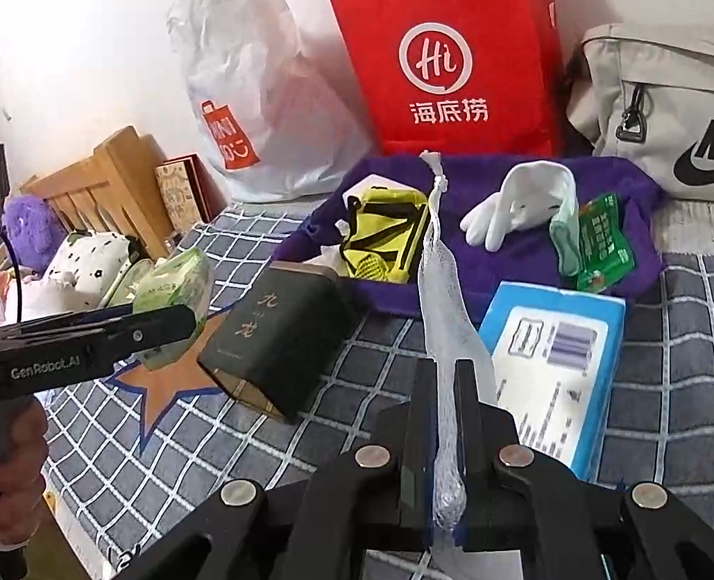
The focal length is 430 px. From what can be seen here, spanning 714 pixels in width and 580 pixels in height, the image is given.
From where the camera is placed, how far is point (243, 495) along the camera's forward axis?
2.82 inches

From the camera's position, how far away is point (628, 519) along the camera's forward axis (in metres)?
0.055

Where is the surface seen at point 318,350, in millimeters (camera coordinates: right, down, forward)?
(-33, 49, 348)

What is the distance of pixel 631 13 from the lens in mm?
346

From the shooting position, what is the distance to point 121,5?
27.26 inches

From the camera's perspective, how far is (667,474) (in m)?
0.191

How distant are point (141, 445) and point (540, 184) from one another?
44.6 centimetres

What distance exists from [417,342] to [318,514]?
11.19 inches

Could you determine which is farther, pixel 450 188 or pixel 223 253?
pixel 223 253

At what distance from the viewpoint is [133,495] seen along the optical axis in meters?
0.324

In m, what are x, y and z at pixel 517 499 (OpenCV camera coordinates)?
(0.028, 0.040, 0.069)

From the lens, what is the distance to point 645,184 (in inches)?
12.86

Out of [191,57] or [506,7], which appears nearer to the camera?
[506,7]

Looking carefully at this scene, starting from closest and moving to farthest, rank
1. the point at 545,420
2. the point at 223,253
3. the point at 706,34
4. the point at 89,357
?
1. the point at 89,357
2. the point at 545,420
3. the point at 706,34
4. the point at 223,253

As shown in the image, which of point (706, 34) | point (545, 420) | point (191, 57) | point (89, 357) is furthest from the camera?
point (191, 57)

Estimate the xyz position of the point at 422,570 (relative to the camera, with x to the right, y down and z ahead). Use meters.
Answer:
(0.030, 0.170, 0.216)

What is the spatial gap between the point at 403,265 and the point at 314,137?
0.234 meters

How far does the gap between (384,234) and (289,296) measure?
0.393ft

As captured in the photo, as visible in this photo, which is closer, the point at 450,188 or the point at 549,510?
the point at 549,510

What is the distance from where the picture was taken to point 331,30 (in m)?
0.555

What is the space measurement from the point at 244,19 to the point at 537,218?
0.392 meters

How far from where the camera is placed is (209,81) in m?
0.466

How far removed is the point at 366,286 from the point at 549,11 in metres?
0.357
